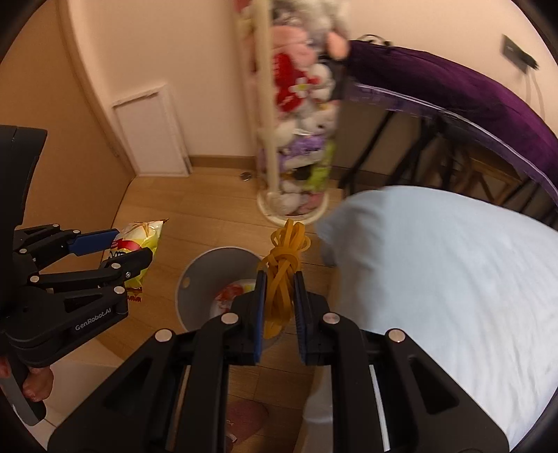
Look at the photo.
In camera coordinates, the point at (158, 212) has a depth of 35.7 inches.
A string stretched from the point at (146, 131) to the point at (191, 111) would measure 11.2 inches.
In camera coordinates, the point at (146, 131) has a depth of 33.1 inches.
Weighing the point at (215, 182) against the point at (454, 202) for camera distance, the nearer is the point at (454, 202).
The point at (191, 111) sits 30.6 inches from the camera.
